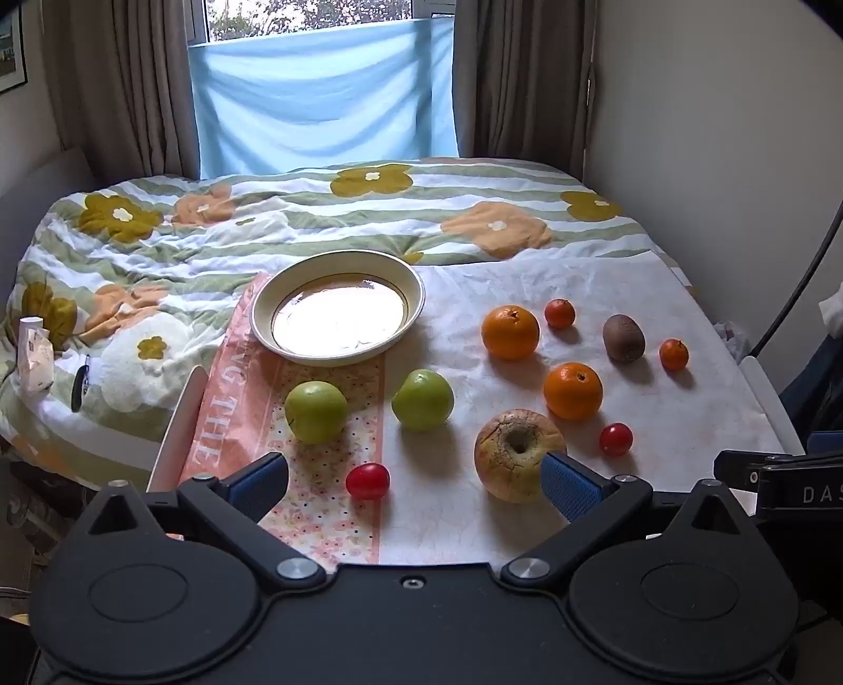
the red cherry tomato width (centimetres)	3.6
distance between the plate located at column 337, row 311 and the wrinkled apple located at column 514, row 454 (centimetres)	27.6
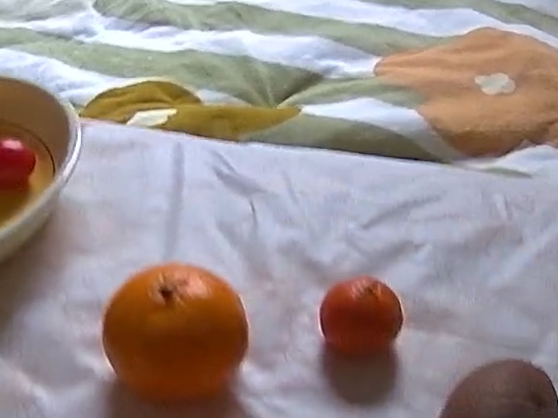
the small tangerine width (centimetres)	3.7
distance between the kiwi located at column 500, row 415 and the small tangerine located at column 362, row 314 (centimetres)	7.8
